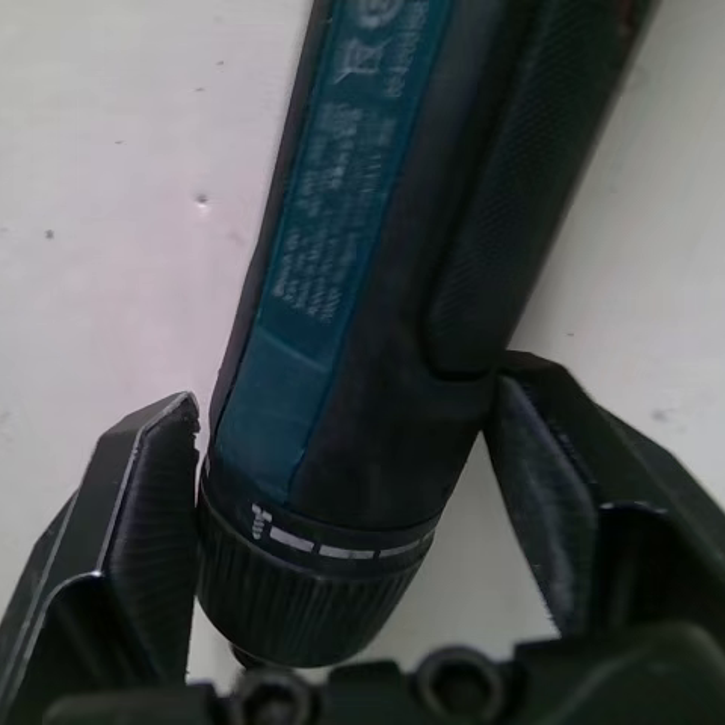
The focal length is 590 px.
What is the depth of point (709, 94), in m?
0.075
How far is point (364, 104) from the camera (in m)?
0.068
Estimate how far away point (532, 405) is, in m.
0.081
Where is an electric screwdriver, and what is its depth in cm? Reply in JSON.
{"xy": [443, 124], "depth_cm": 6.5}
